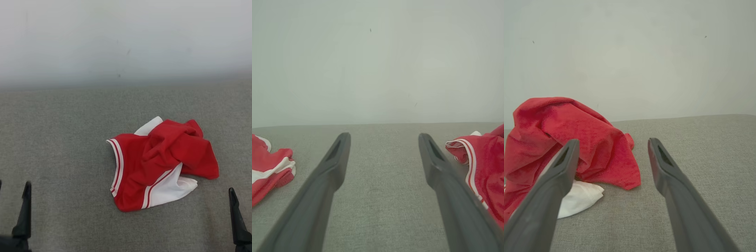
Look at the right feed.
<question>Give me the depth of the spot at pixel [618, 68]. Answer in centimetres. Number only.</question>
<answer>62.4</answer>
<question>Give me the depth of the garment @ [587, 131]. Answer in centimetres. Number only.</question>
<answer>21.6</answer>
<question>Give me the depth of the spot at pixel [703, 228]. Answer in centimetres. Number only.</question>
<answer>5.9</answer>
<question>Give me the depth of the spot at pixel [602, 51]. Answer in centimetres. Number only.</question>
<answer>60.3</answer>
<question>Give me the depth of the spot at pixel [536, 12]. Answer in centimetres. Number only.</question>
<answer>56.1</answer>
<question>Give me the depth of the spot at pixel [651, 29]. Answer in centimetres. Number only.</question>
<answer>58.1</answer>
